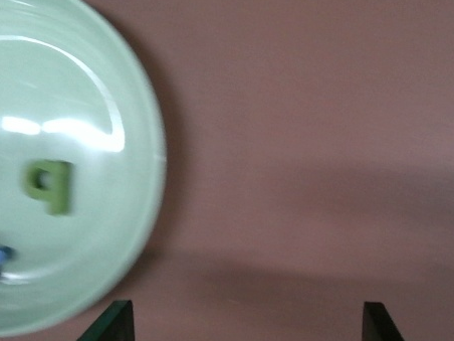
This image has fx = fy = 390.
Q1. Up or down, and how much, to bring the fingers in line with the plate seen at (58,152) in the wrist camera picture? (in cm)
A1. up by 7.0 centimeters

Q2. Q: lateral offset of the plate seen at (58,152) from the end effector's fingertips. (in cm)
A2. left by 11.7 centimeters

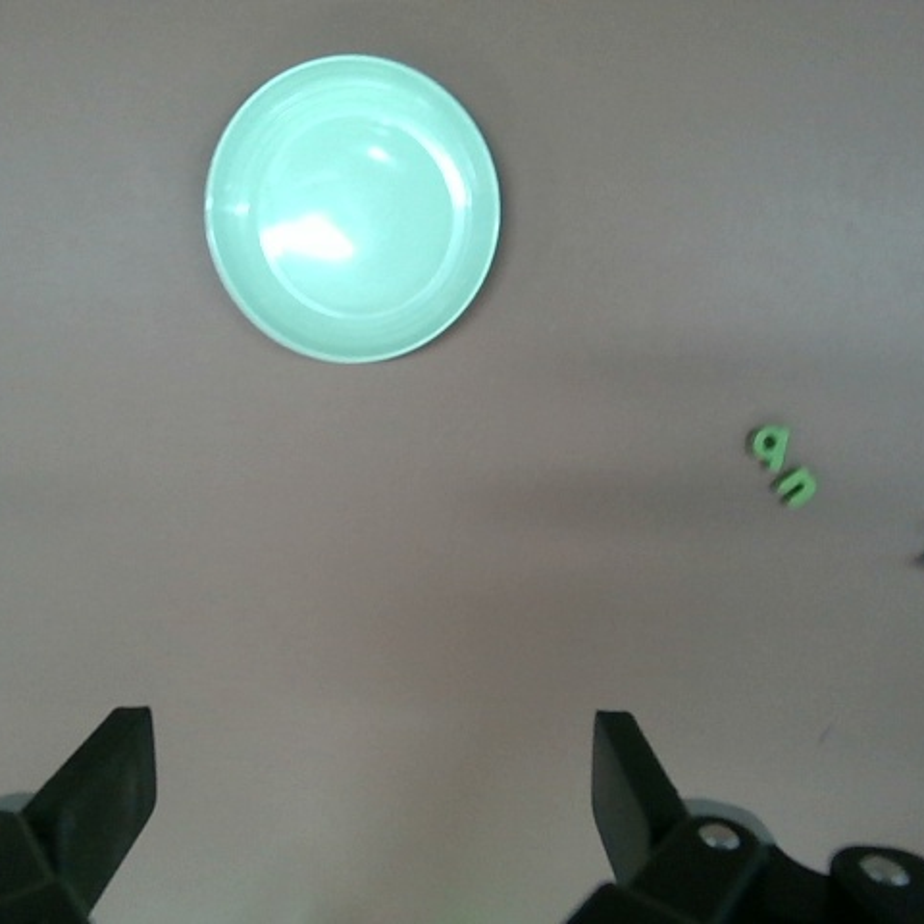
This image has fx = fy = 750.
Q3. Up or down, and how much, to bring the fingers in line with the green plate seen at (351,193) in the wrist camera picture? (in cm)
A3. up by 22.5 centimeters

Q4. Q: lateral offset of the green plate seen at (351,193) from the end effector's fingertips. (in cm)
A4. left by 3.9 centimeters

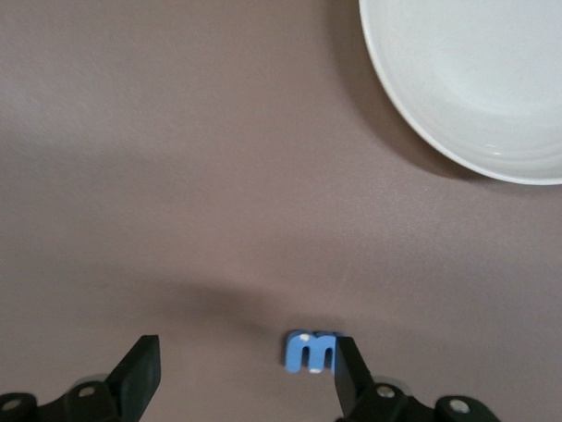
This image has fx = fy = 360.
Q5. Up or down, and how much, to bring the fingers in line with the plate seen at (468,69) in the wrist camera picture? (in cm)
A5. up by 14.6 centimeters

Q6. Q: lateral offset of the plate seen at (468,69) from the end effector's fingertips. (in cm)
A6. right by 12.2 centimeters

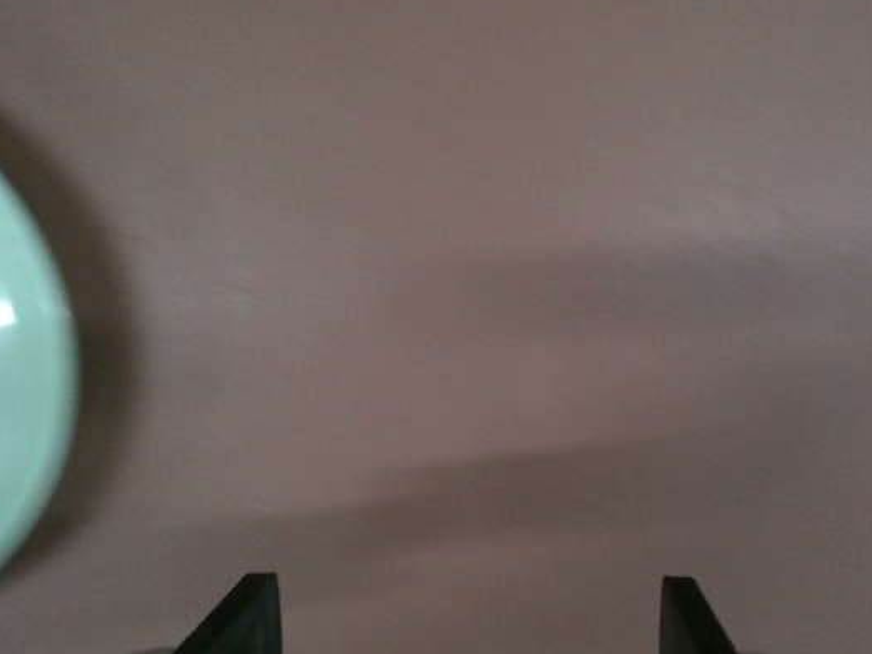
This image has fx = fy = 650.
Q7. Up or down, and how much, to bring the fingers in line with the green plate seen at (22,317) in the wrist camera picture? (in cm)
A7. up by 7.4 centimeters

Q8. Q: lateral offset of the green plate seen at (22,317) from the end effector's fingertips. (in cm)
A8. left by 15.7 centimeters

